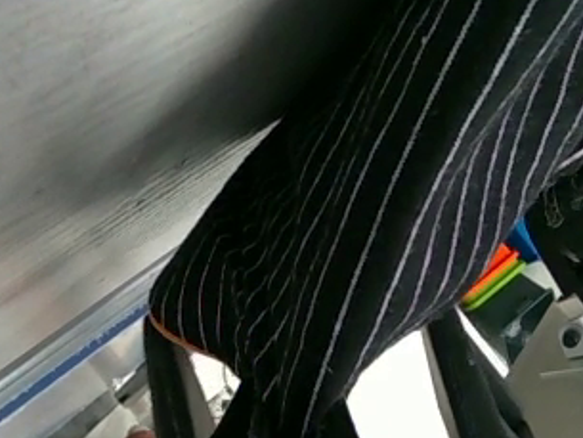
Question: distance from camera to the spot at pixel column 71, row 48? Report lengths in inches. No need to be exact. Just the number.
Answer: 3

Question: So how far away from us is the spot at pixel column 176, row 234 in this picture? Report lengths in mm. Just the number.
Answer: 214

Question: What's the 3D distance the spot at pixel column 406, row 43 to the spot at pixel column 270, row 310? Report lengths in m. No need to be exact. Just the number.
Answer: 0.05

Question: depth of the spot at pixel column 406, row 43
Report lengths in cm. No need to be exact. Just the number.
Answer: 11

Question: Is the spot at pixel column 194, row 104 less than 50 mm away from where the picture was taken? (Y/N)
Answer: N.

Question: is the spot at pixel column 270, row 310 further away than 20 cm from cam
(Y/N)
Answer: N.

